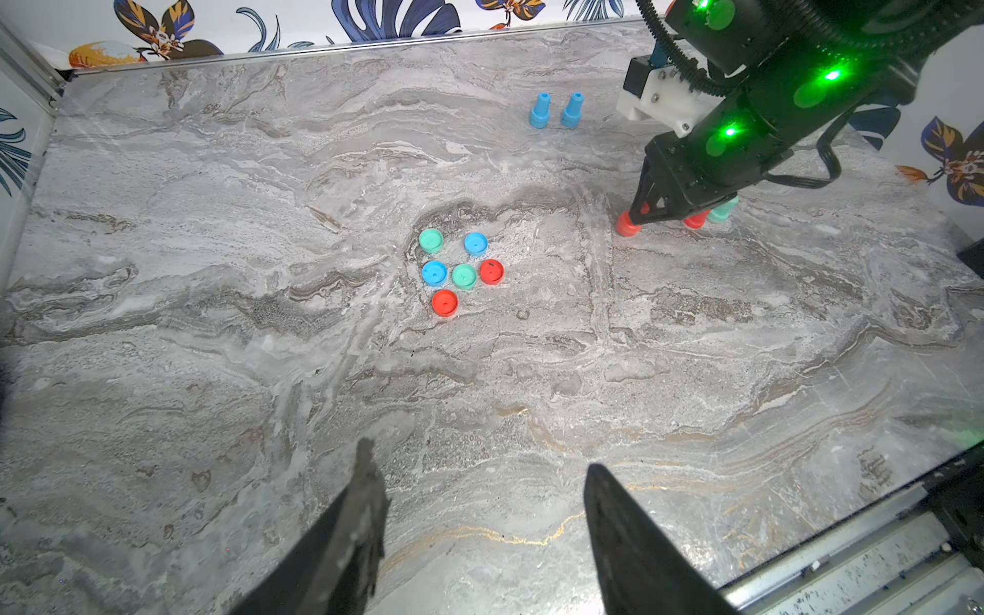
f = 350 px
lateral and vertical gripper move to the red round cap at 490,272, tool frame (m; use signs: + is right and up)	[0.006, -0.065]
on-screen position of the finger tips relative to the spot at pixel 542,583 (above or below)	above
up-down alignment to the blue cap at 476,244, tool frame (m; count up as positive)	-0.044
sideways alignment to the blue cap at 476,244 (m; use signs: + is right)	-0.008
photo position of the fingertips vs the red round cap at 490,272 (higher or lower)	lower
